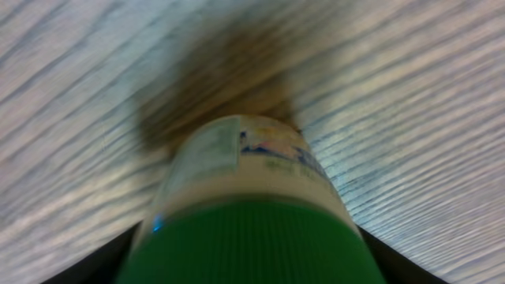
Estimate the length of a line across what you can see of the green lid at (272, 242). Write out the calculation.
Actual size ≈ 5.7 cm
Endpoints: (145, 242), (363, 242)
Apparent size = 363 − 145 = 218 px
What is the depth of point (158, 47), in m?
0.10
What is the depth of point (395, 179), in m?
0.13
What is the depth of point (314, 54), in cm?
10.4
